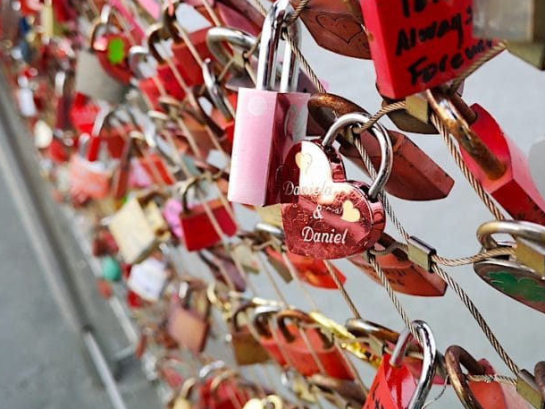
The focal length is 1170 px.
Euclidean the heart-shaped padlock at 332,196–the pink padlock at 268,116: 3.5 cm
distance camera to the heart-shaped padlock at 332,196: 39.8 cm
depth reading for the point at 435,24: 33.7 cm
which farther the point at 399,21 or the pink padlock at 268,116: the pink padlock at 268,116
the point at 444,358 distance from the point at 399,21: 14.4 cm
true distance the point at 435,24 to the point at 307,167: 8.6 cm
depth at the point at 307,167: 40.3 cm
